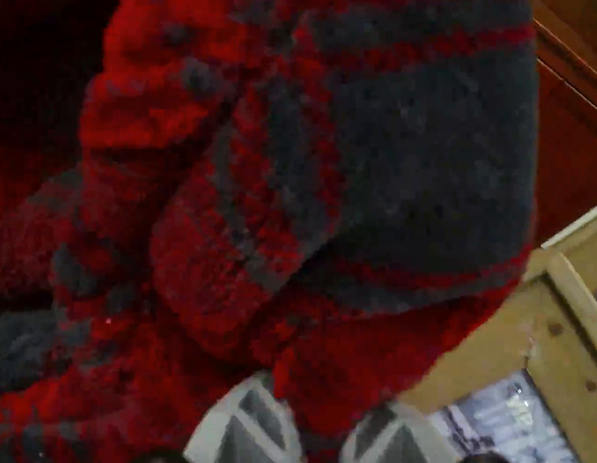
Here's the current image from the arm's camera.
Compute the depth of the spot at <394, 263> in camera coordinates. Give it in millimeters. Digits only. 94
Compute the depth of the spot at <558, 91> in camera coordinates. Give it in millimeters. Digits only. 1071
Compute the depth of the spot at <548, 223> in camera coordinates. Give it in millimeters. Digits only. 1404
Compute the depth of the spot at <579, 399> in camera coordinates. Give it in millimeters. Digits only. 281
